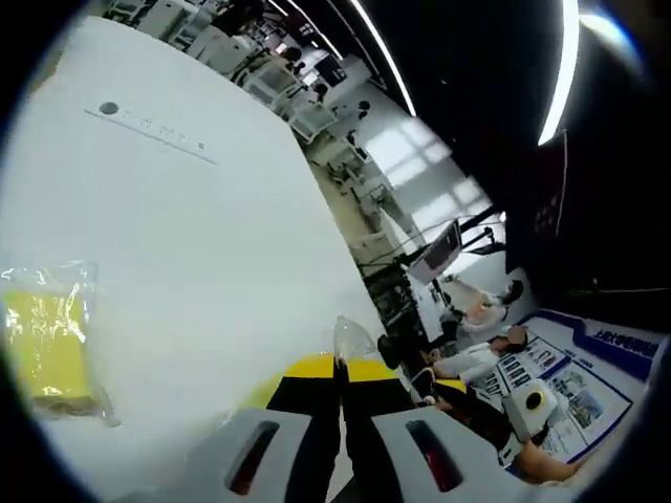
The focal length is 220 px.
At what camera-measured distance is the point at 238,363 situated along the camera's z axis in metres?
0.207

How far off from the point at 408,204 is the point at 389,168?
99.9 centimetres

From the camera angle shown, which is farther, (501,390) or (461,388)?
(501,390)

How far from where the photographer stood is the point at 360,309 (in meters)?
0.541

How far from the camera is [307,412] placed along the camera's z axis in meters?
0.061

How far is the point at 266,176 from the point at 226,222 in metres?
0.229

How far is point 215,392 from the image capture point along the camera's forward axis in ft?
0.530

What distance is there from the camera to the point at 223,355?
19.7 cm

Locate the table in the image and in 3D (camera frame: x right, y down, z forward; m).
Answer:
(210, 241), at (-0.175, -0.014, 0.263)

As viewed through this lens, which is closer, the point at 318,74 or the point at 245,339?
the point at 245,339

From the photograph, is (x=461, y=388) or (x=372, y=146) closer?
(x=461, y=388)

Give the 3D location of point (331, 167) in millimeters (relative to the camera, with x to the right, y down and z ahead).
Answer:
(-181, -1835, 4545)

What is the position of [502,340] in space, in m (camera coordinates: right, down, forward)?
(1.184, 0.640, 1.202)

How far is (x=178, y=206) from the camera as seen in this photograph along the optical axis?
0.775 feet

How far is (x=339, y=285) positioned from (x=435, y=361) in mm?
1382

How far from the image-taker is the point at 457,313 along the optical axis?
187.9 cm

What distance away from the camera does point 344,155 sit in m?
4.384

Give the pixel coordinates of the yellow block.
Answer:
[44, 351]

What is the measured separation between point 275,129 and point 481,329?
2.243 m
